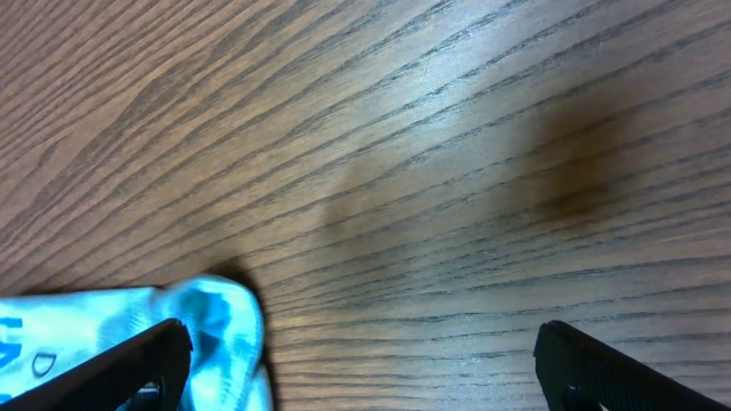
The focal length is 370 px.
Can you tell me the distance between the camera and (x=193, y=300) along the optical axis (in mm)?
177

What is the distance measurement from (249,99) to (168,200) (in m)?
0.069

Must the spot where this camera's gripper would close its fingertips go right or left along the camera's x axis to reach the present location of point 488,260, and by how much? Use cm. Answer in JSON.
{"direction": "right", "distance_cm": 4.5}

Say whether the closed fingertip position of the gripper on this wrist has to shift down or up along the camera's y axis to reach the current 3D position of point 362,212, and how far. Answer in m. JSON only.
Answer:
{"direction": "up", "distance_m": 0.031}

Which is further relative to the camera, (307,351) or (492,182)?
(307,351)

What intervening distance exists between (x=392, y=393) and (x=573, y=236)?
101mm

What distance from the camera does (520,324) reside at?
0.135 metres

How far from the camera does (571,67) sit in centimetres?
10.8

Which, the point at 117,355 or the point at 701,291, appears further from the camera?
the point at 701,291

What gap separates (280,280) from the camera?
167 mm

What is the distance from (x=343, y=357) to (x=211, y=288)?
2.74 inches

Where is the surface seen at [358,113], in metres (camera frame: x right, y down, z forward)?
(-0.001, -0.033, 0.134)

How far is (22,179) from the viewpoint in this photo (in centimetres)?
21.2

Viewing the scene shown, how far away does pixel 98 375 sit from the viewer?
0.064 metres

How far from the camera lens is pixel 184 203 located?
0.174 meters

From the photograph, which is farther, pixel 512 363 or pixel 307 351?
pixel 307 351

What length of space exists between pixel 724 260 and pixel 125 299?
0.841 ft

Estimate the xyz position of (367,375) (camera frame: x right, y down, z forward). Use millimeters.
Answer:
(2, 76, 165)

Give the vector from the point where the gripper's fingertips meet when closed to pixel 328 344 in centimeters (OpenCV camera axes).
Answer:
(-1.5, 2.9, 7.3)

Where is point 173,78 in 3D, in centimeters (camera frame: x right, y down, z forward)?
(-8.1, -5.4, 15.7)

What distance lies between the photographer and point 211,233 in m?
0.173

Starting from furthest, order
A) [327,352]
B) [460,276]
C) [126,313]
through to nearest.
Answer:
[126,313] > [327,352] > [460,276]

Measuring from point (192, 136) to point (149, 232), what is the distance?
6.1cm

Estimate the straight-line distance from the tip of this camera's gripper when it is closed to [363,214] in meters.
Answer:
0.058

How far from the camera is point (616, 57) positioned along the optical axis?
0.341 ft

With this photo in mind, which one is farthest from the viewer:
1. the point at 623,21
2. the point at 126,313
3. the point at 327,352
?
the point at 126,313

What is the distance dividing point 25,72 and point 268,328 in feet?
0.588
